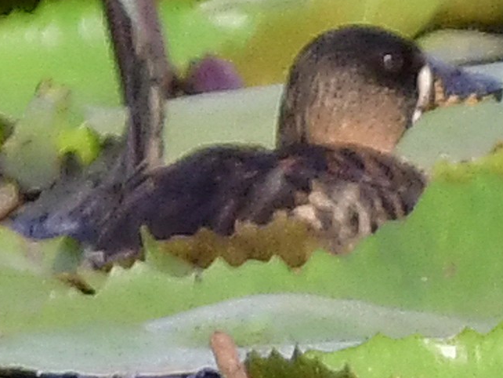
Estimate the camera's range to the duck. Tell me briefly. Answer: Around 110.6 centimetres.
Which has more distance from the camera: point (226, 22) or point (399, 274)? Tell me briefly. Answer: Point (226, 22) lies farther out.
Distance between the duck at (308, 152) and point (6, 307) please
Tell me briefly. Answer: My estimate is 20.1 centimetres.
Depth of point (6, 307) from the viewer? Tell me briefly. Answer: 96.1 centimetres.
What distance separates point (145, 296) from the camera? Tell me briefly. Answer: It's about 95.9 centimetres away.
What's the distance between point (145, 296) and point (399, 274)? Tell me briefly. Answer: Estimated: 10.7 centimetres.
